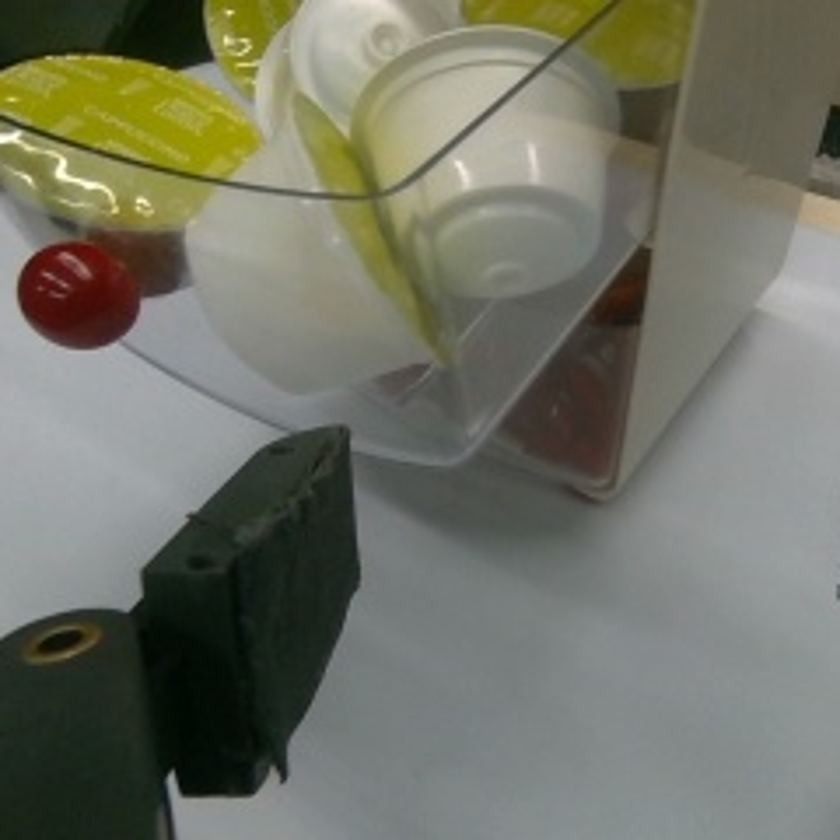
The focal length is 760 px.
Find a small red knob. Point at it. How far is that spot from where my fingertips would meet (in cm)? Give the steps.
Where the fingertips would meet: pixel (590, 464), depth ≈ 11.2 cm
Small red knob: pixel (75, 295), depth ≈ 11.7 cm
Forward = object depth - fingertip depth = 11.7 - 11.2 = 0.5 cm
Right of the fingertips ≈ -7.9 cm
Down from the fingertips ≈ -2.6 cm
Straight-line distance = sqrt(forward^2 + right^2 + down^2) = sqrt(0.5^2 + (-7.9)^2 + (-2.6)^2) = 8.3 cm
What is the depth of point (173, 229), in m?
0.122
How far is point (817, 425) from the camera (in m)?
0.282
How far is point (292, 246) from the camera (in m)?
0.117
